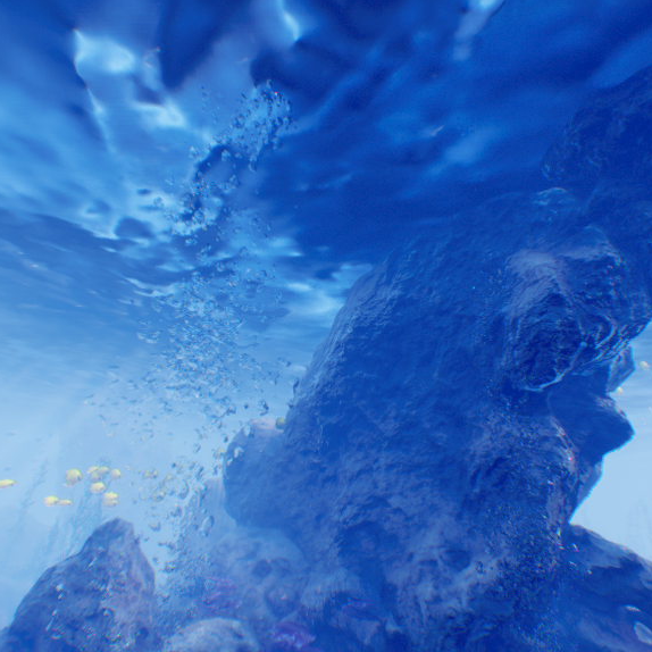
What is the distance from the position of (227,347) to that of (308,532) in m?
10.9

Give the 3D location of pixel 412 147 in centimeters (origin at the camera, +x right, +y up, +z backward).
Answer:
(187, 382, -768)

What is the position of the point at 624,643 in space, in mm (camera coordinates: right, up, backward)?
(5469, -5813, -6482)

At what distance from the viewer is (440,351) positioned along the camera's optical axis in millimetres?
9454

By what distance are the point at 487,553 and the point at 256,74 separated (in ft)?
32.2

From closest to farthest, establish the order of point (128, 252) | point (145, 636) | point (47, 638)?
point (47, 638) → point (145, 636) → point (128, 252)

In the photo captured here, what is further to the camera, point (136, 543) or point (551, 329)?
point (136, 543)

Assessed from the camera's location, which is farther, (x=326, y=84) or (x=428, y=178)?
(x=428, y=178)

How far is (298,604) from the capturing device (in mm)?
8762

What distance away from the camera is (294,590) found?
31.8ft

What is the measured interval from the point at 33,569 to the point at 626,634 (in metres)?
33.8

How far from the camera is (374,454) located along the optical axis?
387 inches

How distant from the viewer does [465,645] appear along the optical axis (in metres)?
6.19

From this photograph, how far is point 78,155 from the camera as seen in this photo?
8.45 meters

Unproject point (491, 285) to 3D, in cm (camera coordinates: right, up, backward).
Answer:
(398, 97, -859)

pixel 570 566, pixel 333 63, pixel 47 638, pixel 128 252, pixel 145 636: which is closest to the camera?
pixel 333 63

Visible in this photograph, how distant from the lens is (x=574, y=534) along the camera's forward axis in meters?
7.31

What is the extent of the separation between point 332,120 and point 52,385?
31.7 metres

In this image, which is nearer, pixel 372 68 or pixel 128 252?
pixel 372 68

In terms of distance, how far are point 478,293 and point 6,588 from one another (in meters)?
29.2

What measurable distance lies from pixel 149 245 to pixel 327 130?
7.01m

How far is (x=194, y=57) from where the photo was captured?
6.36 meters

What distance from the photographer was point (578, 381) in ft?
27.3
